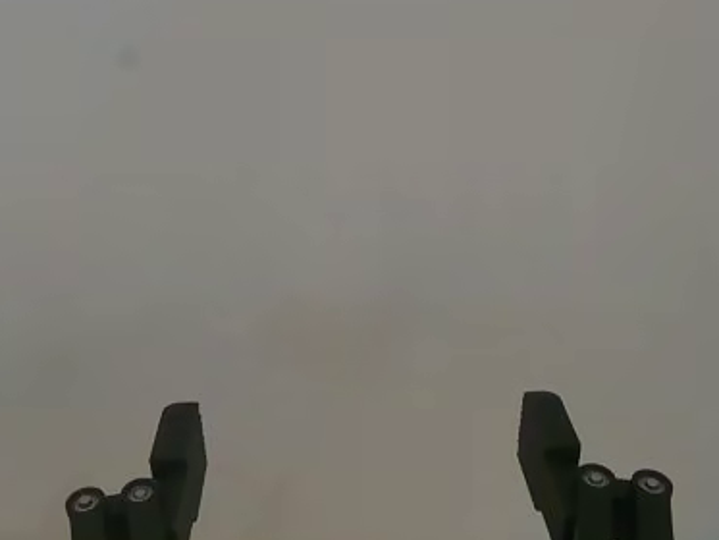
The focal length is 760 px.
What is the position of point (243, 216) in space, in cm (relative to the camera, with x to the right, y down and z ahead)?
(-3.1, -1.4, 20.4)

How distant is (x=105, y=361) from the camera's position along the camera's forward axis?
228 millimetres

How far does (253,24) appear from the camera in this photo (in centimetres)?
16.9

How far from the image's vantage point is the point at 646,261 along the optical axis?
0.225m

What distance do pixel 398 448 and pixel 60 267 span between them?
0.130 m

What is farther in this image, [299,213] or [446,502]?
[446,502]

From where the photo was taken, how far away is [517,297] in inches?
8.99

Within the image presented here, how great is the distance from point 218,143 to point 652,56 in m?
0.109

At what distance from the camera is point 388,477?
0.276 m

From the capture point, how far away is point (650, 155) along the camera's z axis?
20.3cm

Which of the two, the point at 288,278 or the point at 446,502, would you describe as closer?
the point at 288,278

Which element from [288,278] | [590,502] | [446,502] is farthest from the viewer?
[446,502]

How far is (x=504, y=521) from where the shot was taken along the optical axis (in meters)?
0.297

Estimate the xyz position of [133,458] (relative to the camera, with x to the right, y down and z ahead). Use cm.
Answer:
(-7.7, 6.4, 25.5)

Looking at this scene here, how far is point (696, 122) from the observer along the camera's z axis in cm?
19.9

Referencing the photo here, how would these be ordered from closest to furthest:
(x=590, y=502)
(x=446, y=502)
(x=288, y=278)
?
(x=590, y=502)
(x=288, y=278)
(x=446, y=502)

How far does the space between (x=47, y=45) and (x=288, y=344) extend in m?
0.111

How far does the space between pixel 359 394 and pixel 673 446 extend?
122 millimetres

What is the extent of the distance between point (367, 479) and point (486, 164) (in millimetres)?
132

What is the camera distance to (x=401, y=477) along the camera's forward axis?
0.276m

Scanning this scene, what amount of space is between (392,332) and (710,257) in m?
0.097

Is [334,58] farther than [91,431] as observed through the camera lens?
No

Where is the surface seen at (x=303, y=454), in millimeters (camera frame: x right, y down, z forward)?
(-20, 64, 265)
